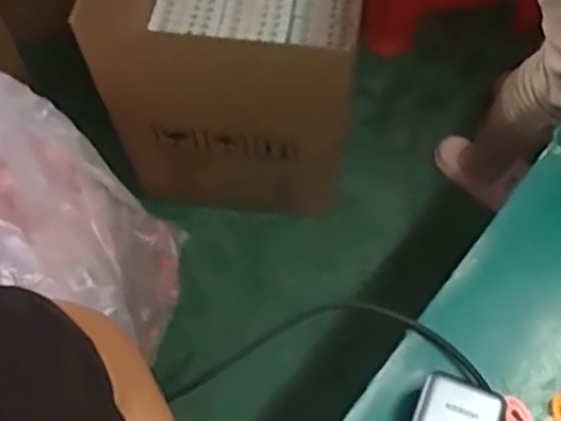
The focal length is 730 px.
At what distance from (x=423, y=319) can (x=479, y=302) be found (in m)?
0.046

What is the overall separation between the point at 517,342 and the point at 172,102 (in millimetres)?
776

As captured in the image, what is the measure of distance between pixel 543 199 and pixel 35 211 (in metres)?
0.611

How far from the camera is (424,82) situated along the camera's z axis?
1.636 metres

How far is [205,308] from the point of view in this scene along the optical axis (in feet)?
4.734

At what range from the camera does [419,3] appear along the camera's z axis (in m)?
1.495

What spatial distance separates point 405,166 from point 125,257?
78.9cm

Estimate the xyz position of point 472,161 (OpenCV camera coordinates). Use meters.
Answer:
(0.376, -0.096, 1.405)

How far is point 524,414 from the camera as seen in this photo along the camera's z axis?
0.502 meters

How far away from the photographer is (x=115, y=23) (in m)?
1.094

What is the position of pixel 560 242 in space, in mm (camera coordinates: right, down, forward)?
(218, 25, 558)

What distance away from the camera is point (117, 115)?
4.121ft

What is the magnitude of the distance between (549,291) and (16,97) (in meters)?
0.730

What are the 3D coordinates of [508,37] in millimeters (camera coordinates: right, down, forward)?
(499, -377, 1555)

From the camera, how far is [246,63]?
103.1 cm

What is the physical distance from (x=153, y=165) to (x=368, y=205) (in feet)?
1.378

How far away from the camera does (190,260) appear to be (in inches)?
57.49

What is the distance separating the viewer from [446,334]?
1.775 ft
